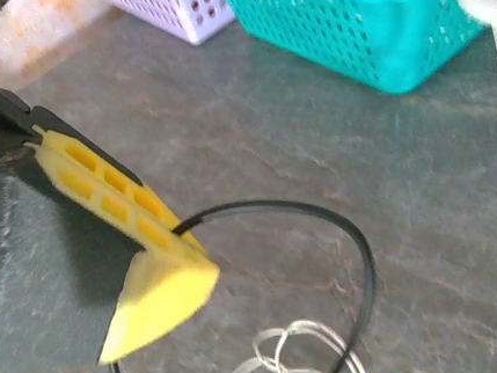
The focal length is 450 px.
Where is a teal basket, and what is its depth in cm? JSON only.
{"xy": [386, 33], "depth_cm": 27.5}
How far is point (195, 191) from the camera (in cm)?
34.2
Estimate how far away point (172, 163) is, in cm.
36.9
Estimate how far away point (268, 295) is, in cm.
27.4
